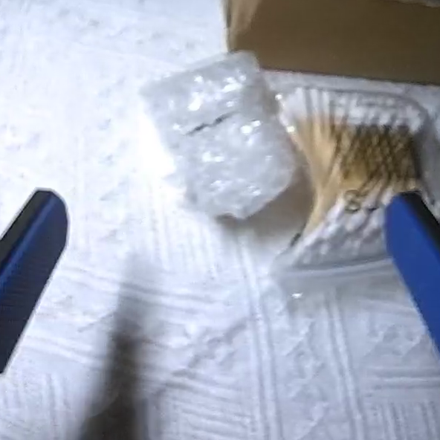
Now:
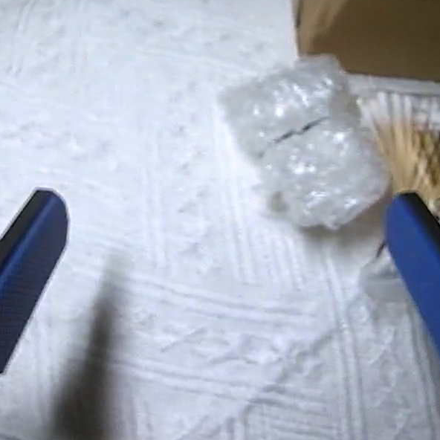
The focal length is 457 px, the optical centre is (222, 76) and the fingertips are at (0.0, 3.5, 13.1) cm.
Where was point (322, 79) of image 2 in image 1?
[236, 74]
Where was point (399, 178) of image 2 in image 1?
[315, 171]
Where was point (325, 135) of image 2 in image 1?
[234, 128]
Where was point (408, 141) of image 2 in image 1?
[325, 135]
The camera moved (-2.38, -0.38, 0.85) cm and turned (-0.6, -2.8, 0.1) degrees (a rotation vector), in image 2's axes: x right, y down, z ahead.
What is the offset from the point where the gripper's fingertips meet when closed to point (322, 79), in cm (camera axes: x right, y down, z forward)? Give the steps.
Same point in image 1: (236, 74)
Lens distortion: small
With the camera's turn undone = (236, 74) rotated by (0.6, 2.8, -0.1) degrees = (258, 69)
Parallax in x = 258 - 322 = -64 px
Pixels from centre = 258 - 222 = 36 px
Depth = (focal length × move right - pixels from centre × move ahead) / parallax = (457 × (-2.38) - 36 × 0.85) / (-64) = (-1087.66 - 30.6) / (-64) = -1118.26 / (-64) = 17.5 cm
Right of the camera = (x - centre x) × depth / focal length = (322 - 222) × 17.5 / 457 = 3.8 cm
Down from the camera = (y - centre y) × depth / focal length = (79 - 76) × 17.5 / 457 = 0.1 cm
Offset = (right, down, depth) - fingertips = (3.8, 0.1, 17.5) - (0.0, 3.5, 13.1) = (3.8, -3.4, 4.4) cm
Between the fingers? no
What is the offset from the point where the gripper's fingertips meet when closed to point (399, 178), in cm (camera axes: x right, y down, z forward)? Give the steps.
Same point in image 1: (315, 171)
Lens distortion: too large to triangulate
Depth ≈ 16.1 cm
Right of the camera ≈ 6.7 cm
Down from the camera ≈ 3.9 cm
Offset = (right, down, depth) - fingertips = (6.7, 3.9, 16.1) - (0.0, 3.5, 13.1) = (6.7, 0.4, 3.0) cm
Between the fingers? no
